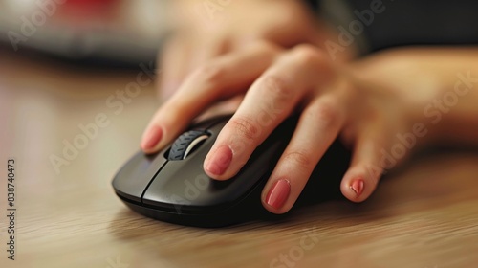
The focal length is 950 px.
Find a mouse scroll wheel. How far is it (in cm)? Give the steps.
Location: (186, 144)
Opposite edges: (167, 158), (204, 131)
Size in pixels = sqrt((204 - 167)**2 + (158 - 131)**2) = 46 px
Actual size ~ 1.7 cm
Distance = focal length * actual size / size in pixels = 950 * 1.7 / 46 = 35.1 cm
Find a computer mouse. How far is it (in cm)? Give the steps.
Location: (211, 197)
Opposite edges: (114, 188), (347, 165)
Size in pixels = sqrt((347 - 114)**2 + (188 - 165)**2) = 234 px
Actual size ~ 8.7 cm
Distance = focal length * actual size / size in pixels = 950 * 8.7 / 234 = 35.3 cm
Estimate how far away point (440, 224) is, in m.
0.347
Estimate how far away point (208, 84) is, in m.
0.411
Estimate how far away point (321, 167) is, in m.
0.372
